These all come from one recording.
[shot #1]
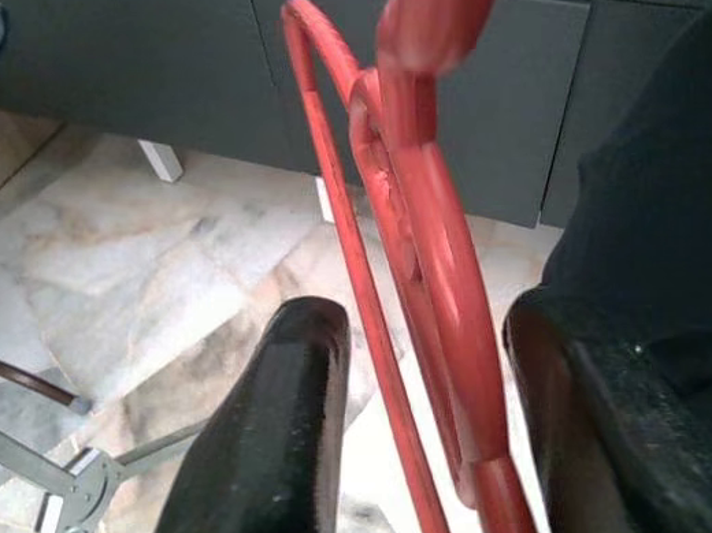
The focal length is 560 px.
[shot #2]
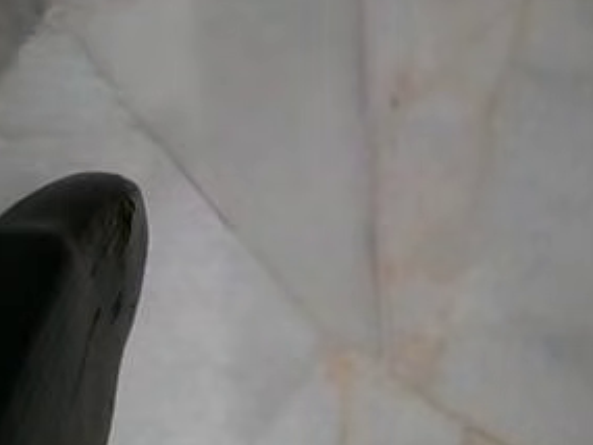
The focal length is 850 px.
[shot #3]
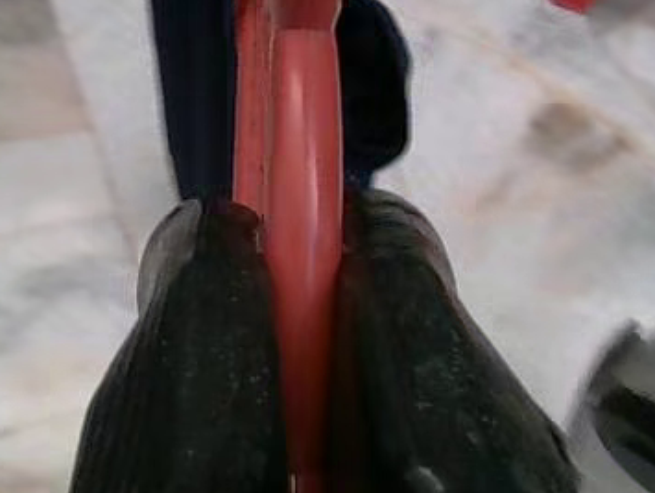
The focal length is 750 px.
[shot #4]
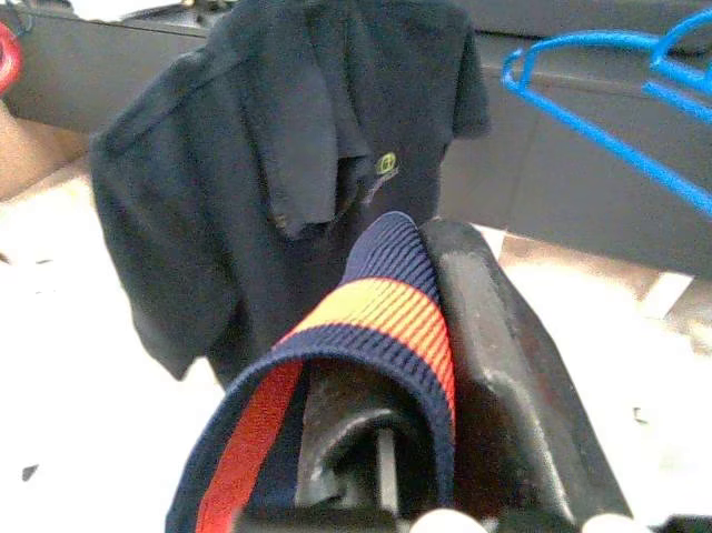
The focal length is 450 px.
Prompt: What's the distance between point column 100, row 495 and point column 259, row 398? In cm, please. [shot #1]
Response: Roughly 57.9 cm.

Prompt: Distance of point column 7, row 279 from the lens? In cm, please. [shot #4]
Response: Close to 117.2 cm.

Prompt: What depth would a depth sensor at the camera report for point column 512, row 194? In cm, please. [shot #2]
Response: It's about 70.1 cm away.

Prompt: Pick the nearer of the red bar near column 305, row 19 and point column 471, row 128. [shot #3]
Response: That would be the red bar near column 305, row 19.

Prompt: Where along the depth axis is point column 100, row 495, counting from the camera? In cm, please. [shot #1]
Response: Maybe 54.9 cm.

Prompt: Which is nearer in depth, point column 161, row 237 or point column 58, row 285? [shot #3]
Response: Point column 161, row 237 is in front.

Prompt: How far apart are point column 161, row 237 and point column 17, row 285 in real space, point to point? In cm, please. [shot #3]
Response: roughly 79.4 cm

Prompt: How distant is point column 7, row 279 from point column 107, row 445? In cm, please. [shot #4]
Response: Approximately 61.8 cm.

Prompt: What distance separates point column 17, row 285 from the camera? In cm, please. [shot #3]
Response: The depth is 80.4 cm.

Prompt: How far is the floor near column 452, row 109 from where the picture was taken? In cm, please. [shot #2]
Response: 67.9 cm or so.

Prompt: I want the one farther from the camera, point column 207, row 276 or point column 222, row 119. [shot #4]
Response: I'd go with point column 207, row 276.

